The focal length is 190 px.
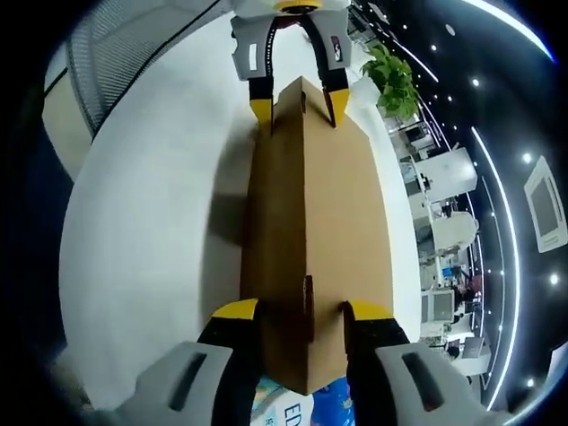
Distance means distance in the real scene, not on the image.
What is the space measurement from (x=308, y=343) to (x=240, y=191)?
0.158 metres

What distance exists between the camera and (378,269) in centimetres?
15.2

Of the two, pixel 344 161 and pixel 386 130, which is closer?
pixel 344 161

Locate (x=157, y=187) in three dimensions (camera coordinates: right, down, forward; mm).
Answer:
(-111, -22, 137)

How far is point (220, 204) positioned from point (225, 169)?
0.128 ft

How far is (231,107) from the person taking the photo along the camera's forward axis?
0.708ft

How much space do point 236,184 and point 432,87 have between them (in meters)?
7.261

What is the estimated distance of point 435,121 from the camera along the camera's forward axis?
4.274 metres

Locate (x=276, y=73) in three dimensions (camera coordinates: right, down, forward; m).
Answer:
(-0.021, -0.295, 0.319)

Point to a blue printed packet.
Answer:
(305,406)

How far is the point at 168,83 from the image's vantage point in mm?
155

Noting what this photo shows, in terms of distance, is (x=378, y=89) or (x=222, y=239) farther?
(x=378, y=89)

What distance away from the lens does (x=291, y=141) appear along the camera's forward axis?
150mm

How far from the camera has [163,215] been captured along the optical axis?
0.448 ft

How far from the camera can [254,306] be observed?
96mm

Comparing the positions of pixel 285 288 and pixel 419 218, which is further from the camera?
pixel 419 218

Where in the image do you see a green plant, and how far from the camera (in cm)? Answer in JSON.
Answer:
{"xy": [395, 79], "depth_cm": 53.3}

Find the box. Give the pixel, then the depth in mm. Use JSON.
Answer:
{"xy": [310, 204], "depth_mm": 119}

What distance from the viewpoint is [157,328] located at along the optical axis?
0.104m

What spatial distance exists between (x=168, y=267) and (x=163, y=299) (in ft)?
0.089

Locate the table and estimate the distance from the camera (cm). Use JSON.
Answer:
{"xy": [148, 249], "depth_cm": 12.0}
